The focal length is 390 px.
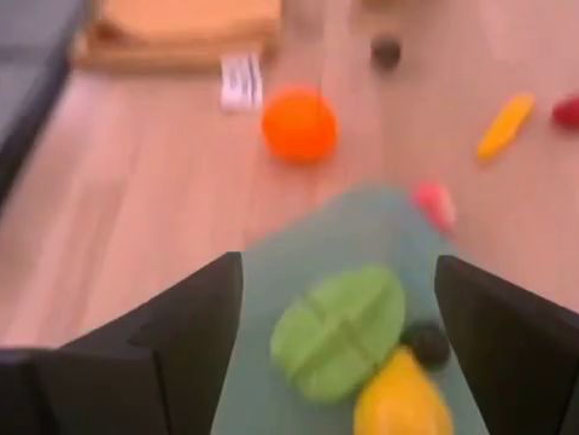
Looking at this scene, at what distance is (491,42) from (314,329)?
29.3 centimetres

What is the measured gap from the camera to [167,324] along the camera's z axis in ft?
0.221

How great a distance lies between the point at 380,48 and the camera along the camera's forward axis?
0.310 meters

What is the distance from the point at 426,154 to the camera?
274 millimetres

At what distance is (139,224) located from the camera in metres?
0.271

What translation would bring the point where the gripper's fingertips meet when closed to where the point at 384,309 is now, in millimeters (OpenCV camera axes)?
(30, 26, 73)

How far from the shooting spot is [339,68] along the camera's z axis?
1.069 ft

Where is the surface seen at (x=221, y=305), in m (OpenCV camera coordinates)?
(-0.015, 0.020, 0.090)

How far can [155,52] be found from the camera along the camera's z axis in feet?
1.111

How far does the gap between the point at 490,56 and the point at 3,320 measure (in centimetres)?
40.3

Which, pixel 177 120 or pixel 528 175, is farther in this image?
pixel 177 120

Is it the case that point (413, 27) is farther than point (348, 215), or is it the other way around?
point (413, 27)

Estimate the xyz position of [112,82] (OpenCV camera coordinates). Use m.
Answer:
(-0.156, -0.119, 0.347)

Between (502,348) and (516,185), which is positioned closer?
(502,348)

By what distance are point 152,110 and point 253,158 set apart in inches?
4.12

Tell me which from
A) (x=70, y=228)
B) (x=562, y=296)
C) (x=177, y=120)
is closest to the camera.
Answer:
(x=562, y=296)

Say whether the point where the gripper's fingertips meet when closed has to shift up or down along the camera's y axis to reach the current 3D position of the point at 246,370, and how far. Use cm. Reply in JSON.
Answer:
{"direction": "down", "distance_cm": 6.5}

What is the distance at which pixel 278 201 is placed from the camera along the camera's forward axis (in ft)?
0.880

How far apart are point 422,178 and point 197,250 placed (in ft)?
0.523

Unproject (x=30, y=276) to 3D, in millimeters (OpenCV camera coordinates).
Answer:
(-170, 38, 260)

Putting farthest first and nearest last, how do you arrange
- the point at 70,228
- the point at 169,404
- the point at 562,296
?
the point at 70,228
the point at 562,296
the point at 169,404

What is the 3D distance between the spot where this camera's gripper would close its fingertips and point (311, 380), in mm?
85

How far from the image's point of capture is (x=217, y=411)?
0.202 m

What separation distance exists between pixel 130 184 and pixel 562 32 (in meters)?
0.376

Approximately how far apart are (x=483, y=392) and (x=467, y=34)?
0.337 metres

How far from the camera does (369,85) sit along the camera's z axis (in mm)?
313

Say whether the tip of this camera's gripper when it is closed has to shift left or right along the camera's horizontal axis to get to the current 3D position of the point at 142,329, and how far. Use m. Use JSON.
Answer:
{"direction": "left", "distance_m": 0.039}
